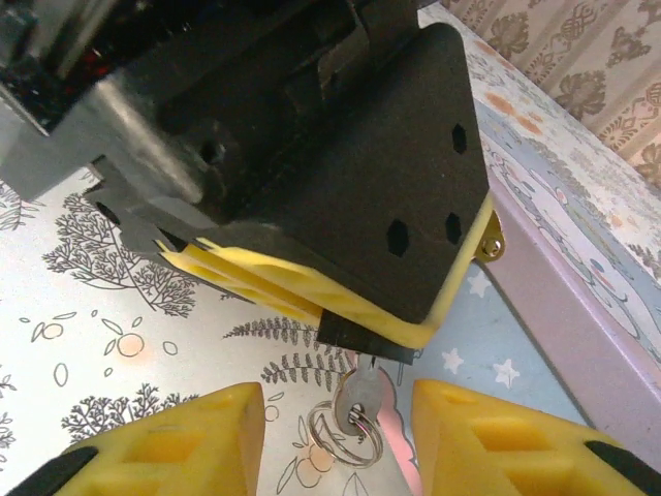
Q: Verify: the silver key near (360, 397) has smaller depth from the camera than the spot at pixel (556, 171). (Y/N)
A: Y
